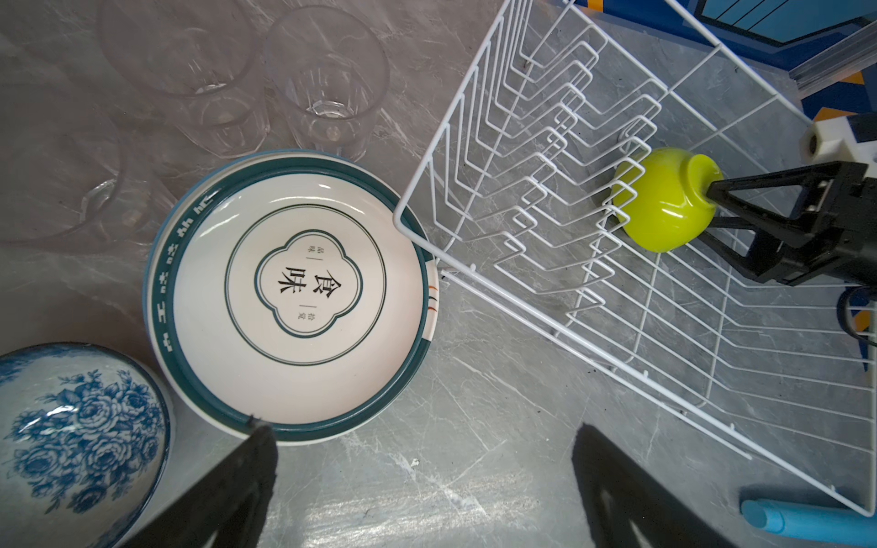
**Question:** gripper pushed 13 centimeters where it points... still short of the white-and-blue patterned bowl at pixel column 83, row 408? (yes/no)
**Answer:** no

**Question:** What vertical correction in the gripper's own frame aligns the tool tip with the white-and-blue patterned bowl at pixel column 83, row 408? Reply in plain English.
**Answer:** Move the gripper 8.6 centimeters down.

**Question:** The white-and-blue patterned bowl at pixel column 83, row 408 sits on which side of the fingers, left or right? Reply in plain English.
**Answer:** left

